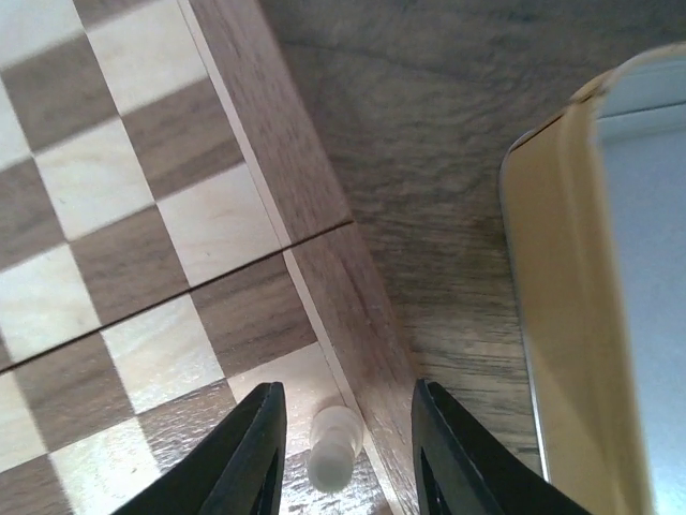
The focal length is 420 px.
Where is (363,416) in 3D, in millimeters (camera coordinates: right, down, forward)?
(7, 48, 126)

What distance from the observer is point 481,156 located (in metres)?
0.151

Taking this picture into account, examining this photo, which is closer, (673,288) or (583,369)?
(583,369)

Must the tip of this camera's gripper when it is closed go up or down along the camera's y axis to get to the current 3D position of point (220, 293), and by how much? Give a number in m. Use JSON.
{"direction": "up", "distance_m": 0.023}

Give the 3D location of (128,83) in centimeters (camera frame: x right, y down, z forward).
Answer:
(-6.7, -5.5, 13.0)

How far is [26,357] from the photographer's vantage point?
0.130m

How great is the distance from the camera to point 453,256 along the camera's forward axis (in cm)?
15.1

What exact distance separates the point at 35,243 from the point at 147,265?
3.7 cm

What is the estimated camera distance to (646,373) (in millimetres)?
145

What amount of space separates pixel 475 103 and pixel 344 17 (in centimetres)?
5.8

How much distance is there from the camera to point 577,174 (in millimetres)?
99

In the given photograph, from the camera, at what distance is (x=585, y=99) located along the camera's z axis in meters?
0.097

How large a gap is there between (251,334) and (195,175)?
2.03 inches

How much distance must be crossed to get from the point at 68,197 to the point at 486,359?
0.150 meters

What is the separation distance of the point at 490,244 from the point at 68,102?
0.486 ft

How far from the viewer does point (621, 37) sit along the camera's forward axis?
149 millimetres

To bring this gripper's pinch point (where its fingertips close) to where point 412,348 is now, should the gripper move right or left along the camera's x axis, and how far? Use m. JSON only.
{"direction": "right", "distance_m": 0.024}

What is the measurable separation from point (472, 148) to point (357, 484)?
119mm

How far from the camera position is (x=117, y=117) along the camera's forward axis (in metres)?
0.130

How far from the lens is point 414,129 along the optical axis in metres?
0.152

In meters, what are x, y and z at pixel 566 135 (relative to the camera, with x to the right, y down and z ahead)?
(0.055, -0.030, 0.102)

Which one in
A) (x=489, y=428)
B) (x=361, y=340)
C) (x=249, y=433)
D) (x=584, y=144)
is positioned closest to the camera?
(x=249, y=433)

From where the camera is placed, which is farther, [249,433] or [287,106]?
[287,106]

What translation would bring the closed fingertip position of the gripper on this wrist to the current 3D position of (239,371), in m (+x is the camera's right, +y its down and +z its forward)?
(-0.033, 0.000, 0.032)

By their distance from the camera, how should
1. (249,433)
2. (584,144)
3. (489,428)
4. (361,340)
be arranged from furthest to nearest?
(489,428) → (361,340) → (584,144) → (249,433)

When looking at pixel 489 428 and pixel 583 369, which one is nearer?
pixel 583 369

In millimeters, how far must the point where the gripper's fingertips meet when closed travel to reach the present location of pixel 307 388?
34
